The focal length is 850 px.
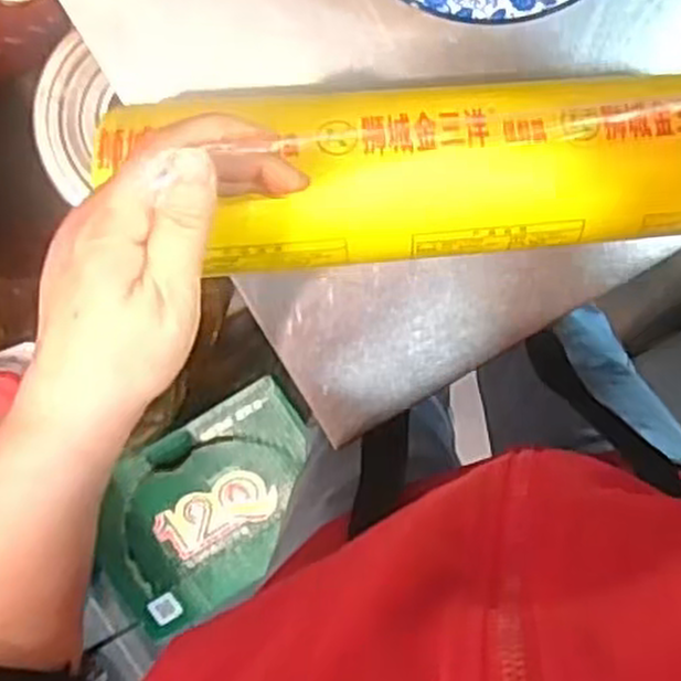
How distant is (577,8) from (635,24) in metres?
0.03

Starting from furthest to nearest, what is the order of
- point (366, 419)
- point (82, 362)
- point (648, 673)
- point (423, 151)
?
point (366, 419), point (423, 151), point (82, 362), point (648, 673)

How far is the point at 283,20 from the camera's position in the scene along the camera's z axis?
44.4 centimetres

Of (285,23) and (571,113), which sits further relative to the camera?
(285,23)

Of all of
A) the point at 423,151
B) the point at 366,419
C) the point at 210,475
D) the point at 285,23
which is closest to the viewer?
the point at 423,151

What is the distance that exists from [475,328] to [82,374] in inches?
9.05

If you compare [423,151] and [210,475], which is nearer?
[423,151]

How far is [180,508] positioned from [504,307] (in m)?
0.66

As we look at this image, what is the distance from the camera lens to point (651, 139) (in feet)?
1.22

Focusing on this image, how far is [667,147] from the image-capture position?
0.37 m

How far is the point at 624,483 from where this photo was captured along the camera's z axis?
0.34m

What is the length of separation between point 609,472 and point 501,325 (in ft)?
0.49

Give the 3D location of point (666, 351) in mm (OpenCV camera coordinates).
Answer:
(467, 18, 1184)

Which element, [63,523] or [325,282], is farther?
[325,282]

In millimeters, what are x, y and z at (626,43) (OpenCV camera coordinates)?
(158, -165, 437)

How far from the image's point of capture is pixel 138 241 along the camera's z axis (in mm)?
313

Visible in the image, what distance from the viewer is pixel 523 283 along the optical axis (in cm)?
47.1

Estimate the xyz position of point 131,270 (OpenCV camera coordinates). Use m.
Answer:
(-0.071, -0.026, 0.314)

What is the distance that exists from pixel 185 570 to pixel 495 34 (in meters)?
0.79

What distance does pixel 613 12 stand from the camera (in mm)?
433

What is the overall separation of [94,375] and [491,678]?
17.5 cm

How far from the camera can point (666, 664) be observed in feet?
0.69

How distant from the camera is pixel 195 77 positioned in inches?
17.78
